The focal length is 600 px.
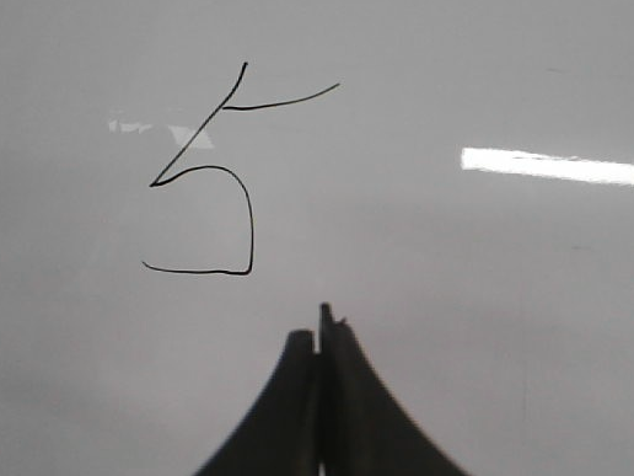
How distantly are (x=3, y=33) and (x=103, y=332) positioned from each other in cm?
23.9

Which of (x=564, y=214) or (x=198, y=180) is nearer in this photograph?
(x=564, y=214)

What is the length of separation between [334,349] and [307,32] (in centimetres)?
32.0

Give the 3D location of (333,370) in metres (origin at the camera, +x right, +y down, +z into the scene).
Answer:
(0.003, 0.021, 0.095)

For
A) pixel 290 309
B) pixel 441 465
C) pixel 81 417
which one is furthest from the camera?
pixel 81 417

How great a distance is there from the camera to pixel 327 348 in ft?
0.353

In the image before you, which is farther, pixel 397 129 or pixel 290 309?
pixel 290 309

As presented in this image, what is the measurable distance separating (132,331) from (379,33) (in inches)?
10.50

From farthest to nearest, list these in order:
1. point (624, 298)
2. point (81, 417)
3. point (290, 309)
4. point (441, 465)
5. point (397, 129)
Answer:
point (81, 417)
point (290, 309)
point (397, 129)
point (624, 298)
point (441, 465)

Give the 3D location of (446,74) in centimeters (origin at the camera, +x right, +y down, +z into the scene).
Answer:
(7.8, -9.8, 36.0)

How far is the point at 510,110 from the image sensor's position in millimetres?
350

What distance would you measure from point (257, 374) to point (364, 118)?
183 mm

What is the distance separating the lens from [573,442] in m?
0.351

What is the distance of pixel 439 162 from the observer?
0.364 m

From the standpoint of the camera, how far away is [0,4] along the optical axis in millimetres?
454

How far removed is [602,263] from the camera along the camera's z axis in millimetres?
340

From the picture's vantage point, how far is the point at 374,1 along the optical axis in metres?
0.370

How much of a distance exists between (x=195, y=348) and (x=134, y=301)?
5.8 centimetres

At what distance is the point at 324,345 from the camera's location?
11.2 cm

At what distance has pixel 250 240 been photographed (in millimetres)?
406

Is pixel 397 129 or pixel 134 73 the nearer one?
pixel 397 129

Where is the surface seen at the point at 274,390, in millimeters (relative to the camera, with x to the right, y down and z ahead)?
(-6, 22, 90)

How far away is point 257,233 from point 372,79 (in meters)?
0.125
